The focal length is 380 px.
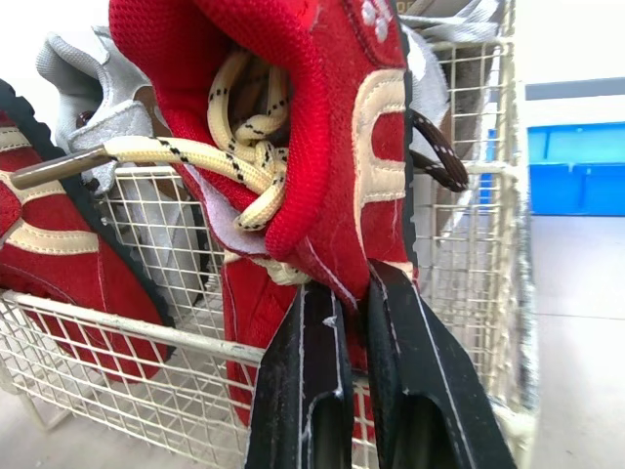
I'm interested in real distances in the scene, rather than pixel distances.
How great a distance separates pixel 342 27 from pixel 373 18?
0.048 feet

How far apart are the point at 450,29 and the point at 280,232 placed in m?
0.150

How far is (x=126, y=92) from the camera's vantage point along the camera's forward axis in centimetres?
18.9

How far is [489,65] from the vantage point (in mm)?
166

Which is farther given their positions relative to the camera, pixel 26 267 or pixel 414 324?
pixel 26 267

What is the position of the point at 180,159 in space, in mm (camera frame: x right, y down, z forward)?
(-24, -15, 71)

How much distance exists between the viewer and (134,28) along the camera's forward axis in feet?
0.209

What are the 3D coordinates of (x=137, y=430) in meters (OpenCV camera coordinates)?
(-0.093, 0.104, 0.206)

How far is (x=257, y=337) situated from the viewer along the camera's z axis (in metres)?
0.118

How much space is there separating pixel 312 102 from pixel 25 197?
15.9cm

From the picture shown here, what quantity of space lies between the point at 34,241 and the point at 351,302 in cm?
15.6

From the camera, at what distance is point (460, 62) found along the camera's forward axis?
171 millimetres

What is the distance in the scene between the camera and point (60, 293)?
0.177 meters

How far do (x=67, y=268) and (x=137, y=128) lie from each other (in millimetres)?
75

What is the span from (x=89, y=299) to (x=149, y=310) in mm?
37

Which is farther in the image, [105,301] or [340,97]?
[105,301]

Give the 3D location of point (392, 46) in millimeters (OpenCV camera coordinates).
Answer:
(19, -44, 87)

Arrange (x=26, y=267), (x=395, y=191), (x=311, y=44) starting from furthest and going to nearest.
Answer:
1. (x=26, y=267)
2. (x=395, y=191)
3. (x=311, y=44)

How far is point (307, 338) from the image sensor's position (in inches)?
2.54

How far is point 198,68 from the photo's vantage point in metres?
0.072

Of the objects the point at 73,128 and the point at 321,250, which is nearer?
the point at 321,250

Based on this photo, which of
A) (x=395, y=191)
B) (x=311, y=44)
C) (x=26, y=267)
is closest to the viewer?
(x=311, y=44)

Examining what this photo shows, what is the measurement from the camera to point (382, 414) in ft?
0.209
